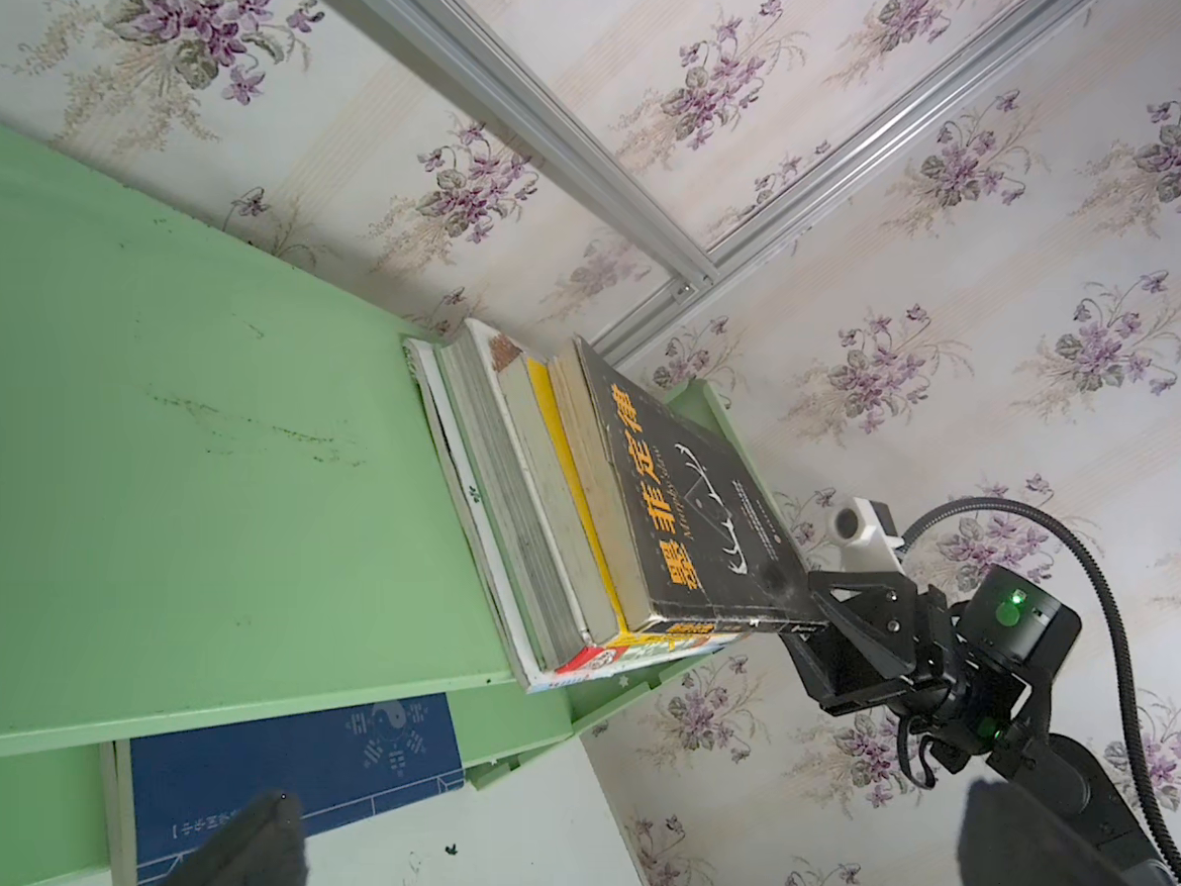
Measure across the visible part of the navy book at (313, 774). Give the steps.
Actual span ≈ 17.8 cm
Endpoints: (108, 824), (456, 740)
Apparent span = √((456 - 108)² + (824 - 740)²) = 358 px
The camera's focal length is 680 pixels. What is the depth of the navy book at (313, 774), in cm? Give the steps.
Distance = focal length · actual span / apparent span = 680 · 17.8 / 358 = 33.8 cm
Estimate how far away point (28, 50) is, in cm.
34.7
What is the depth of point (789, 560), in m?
0.45
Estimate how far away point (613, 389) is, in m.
0.37
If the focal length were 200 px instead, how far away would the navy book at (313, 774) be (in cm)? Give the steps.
Distance = focal length · actual span / apparent span = 200 · 17.8 / 358 = 9.9 cm
